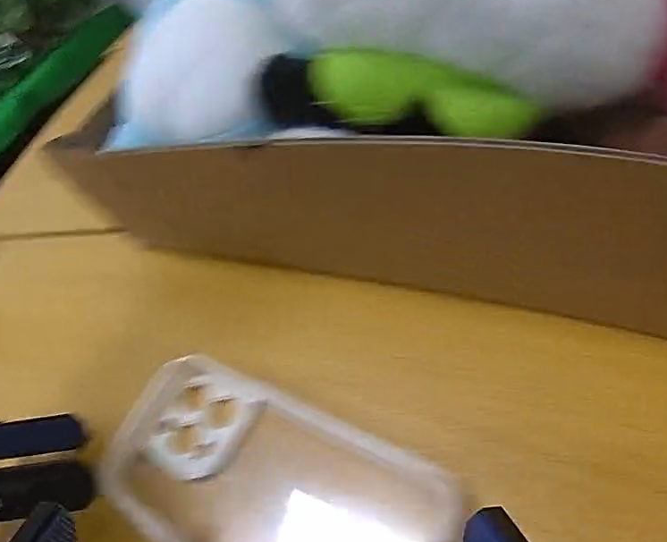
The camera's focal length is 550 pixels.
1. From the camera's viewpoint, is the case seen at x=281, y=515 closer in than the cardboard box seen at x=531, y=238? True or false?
false
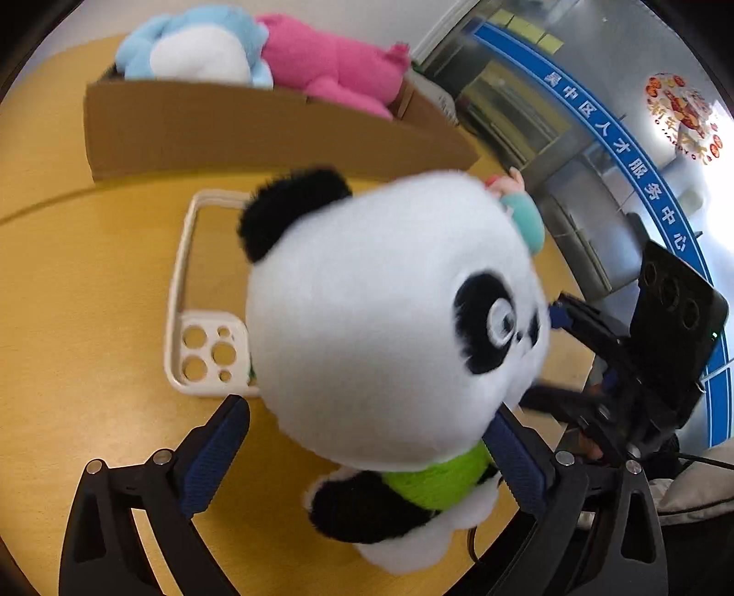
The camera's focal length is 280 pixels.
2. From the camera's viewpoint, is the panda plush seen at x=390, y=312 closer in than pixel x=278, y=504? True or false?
true
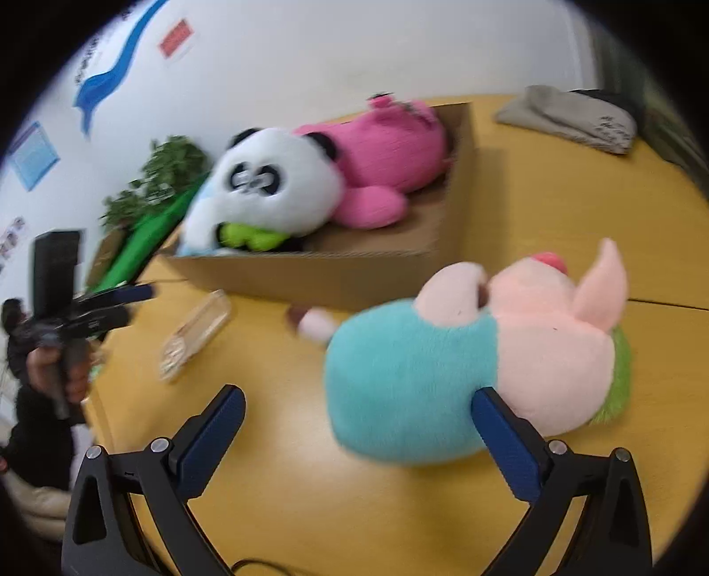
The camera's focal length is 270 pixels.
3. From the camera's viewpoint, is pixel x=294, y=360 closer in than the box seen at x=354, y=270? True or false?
false
